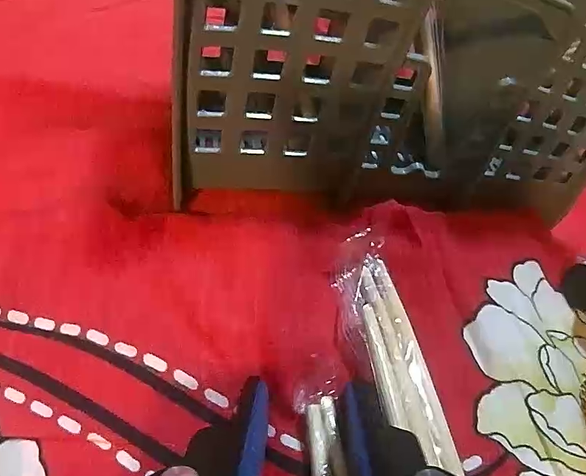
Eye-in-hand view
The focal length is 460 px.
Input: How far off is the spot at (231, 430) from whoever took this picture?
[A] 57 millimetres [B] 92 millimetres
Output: [B] 92 millimetres
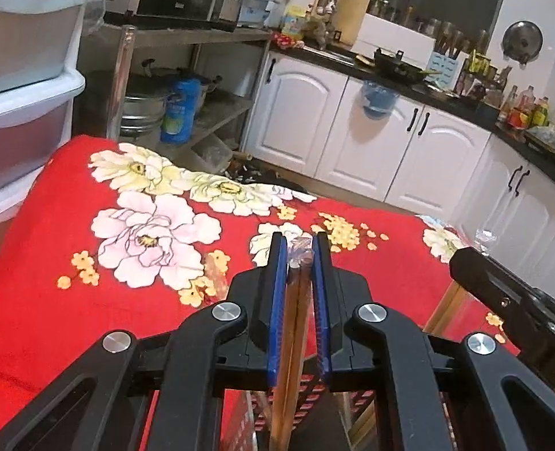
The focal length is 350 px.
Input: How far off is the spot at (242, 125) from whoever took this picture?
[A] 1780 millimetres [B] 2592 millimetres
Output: [A] 1780 millimetres
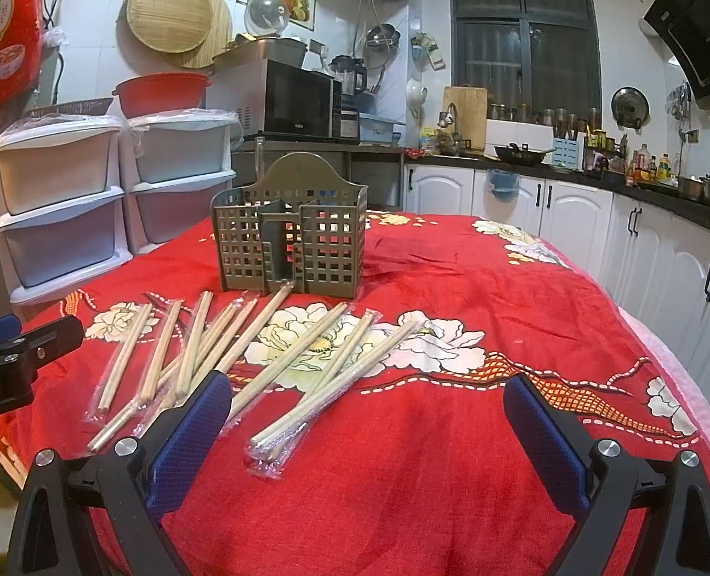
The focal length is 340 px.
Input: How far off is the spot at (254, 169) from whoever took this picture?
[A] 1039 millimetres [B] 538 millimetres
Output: [A] 1039 millimetres
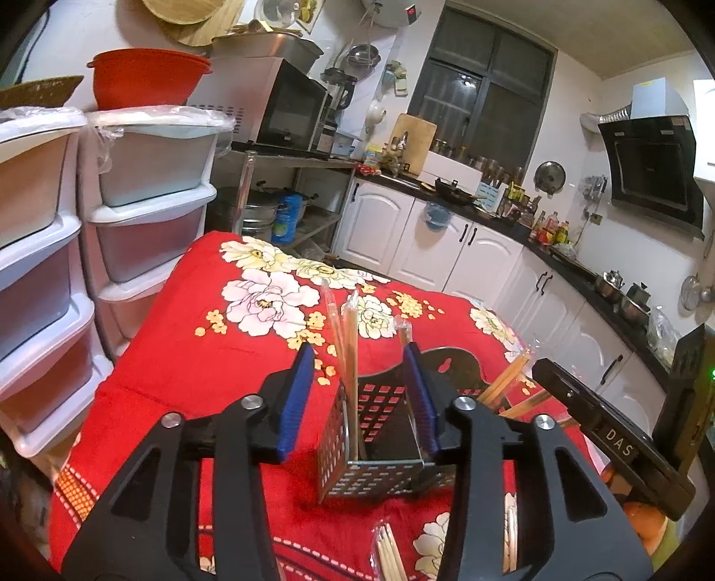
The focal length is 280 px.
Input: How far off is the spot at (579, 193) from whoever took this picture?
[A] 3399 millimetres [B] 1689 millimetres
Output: [B] 1689 millimetres
